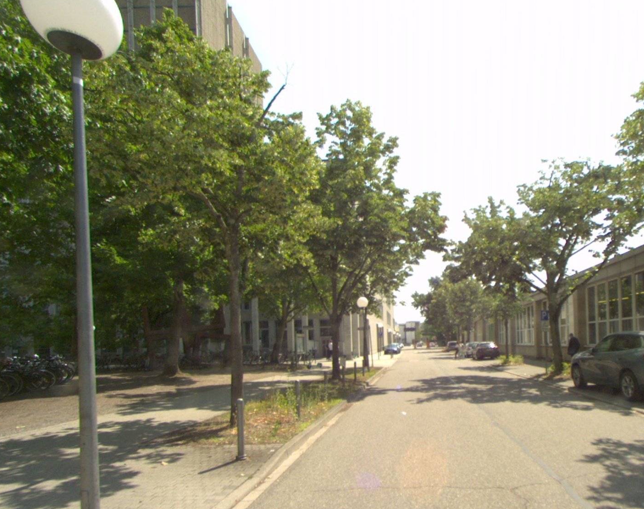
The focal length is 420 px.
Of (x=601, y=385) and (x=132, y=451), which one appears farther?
(x=601, y=385)

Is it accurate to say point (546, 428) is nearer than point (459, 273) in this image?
Yes

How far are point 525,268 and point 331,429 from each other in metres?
11.4

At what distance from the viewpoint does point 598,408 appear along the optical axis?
8.25 m

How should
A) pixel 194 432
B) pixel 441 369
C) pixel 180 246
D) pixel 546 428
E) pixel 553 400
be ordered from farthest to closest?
pixel 441 369
pixel 553 400
pixel 180 246
pixel 194 432
pixel 546 428

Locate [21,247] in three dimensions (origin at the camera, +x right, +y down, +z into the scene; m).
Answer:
(-16.90, 0.06, 29.59)

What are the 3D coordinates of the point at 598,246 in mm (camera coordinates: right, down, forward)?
(8943, -453, 12280)

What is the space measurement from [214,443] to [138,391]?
9.96 meters

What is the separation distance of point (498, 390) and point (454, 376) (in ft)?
19.0

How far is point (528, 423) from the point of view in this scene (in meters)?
7.07

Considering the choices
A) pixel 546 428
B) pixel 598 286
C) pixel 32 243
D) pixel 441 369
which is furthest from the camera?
pixel 32 243

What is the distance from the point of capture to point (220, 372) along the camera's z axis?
979 inches

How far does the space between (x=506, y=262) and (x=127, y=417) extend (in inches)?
593

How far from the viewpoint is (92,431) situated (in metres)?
8.40

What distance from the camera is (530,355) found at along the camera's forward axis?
28.7 metres

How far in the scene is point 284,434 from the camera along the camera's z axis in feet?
24.1

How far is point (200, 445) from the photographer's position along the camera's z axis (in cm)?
671

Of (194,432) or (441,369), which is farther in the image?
(441,369)

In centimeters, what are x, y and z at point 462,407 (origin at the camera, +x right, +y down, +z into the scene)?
(350, 373, 950)

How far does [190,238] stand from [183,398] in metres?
6.70

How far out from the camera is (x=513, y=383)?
14189 mm

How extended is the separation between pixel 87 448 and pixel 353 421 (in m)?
4.63

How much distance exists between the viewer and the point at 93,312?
27.1 metres
